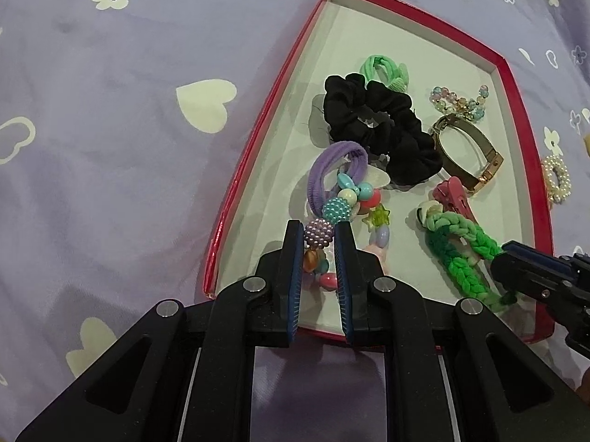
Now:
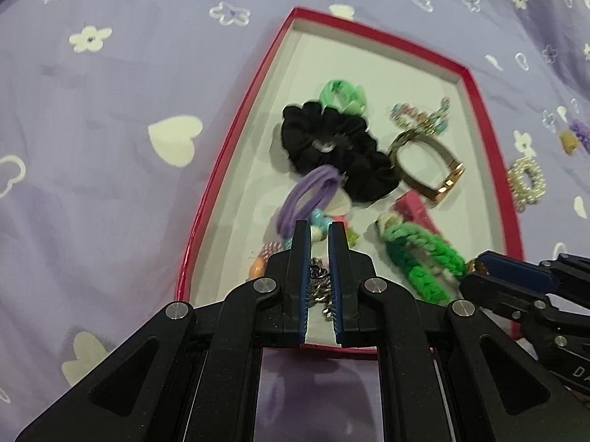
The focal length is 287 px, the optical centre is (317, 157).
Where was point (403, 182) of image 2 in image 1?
[443, 168]
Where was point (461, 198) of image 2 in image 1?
[496, 190]
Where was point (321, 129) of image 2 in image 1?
[365, 104]
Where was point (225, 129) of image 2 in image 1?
[262, 96]
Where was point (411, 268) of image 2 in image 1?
[452, 259]
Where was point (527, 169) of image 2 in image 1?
[555, 167]
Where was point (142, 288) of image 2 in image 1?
[161, 268]
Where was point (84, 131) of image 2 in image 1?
[104, 91]
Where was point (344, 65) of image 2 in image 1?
[384, 42]
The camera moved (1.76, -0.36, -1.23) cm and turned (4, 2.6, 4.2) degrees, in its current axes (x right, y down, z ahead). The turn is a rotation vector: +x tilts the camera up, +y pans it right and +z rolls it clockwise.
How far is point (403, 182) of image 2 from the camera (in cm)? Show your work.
In image 1: (443, 168)
Lens distortion: too large to triangulate
Depth by eye ≈ 19.9 cm
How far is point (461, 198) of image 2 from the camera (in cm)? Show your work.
In image 1: (496, 190)
Lens distortion: too large to triangulate
Depth by eye ≈ 21.2 cm
